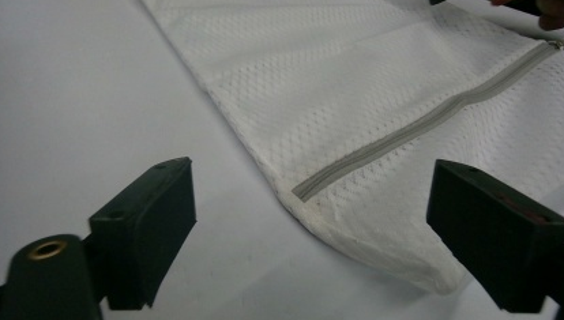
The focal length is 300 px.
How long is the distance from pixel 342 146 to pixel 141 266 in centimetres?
13.3

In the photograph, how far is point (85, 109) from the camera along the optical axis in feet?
0.616

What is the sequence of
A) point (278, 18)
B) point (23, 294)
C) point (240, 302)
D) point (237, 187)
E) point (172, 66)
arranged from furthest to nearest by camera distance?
point (278, 18) → point (172, 66) → point (237, 187) → point (240, 302) → point (23, 294)

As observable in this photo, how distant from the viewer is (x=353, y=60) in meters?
0.248

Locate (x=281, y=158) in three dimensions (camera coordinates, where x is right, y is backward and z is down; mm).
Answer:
(0, -167, -1)

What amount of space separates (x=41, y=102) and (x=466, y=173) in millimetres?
237

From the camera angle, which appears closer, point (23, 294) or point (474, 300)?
point (23, 294)

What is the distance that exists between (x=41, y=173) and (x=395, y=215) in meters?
0.184

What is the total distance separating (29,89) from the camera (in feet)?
0.647

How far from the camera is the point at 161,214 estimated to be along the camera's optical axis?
7.2 cm

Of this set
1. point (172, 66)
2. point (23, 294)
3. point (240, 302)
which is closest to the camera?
point (23, 294)

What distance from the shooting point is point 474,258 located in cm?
7.9

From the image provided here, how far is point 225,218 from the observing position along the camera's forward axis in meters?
0.143

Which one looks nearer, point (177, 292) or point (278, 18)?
point (177, 292)

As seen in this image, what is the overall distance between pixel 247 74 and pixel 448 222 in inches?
6.93

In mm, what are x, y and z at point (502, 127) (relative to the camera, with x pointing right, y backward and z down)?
(152, -202, -23)

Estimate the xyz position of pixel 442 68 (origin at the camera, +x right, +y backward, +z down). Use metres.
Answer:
(0.137, -0.251, -0.078)

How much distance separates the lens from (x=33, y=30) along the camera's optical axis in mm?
247

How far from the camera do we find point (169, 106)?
196 millimetres

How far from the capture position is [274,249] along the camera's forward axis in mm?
135

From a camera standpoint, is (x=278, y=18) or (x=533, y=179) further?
(x=278, y=18)

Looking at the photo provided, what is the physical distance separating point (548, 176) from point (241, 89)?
0.668 ft

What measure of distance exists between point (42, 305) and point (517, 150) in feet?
0.788
